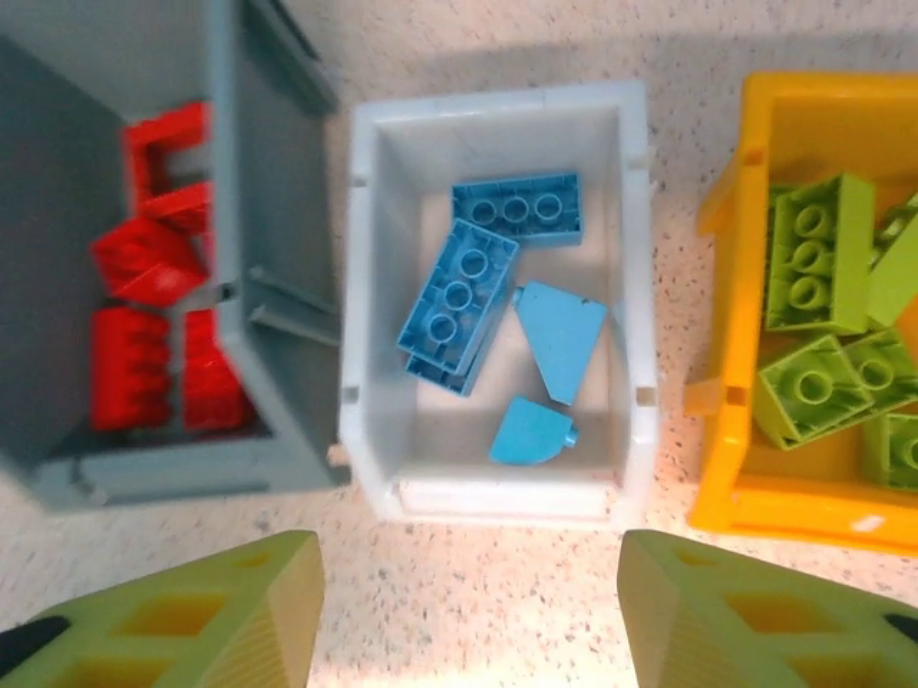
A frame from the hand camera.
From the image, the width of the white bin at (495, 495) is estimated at 0.12 metres.
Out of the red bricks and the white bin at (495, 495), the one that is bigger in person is the white bin.
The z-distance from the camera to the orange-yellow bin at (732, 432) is 0.20 metres.
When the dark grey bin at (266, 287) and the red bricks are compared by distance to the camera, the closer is the dark grey bin.
